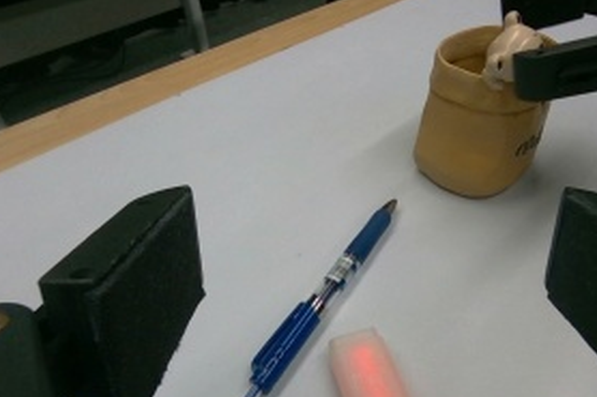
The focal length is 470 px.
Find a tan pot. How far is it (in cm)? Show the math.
Position in the image: (482, 125)
Opposite edges: (427, 99), (543, 124)
Size in pixels = sqrt((543 - 427)^2 + (124 - 99)^2) = 119 px
True size: about 6.9 cm
Distance from the camera = focal length * true size / size in pixels = 470 * 6.9 / 119 = 27.3 cm
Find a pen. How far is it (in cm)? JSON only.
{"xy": [275, 355], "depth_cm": 21.0}
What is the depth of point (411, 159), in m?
0.325
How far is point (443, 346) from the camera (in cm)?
22.1
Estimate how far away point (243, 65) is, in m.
0.479
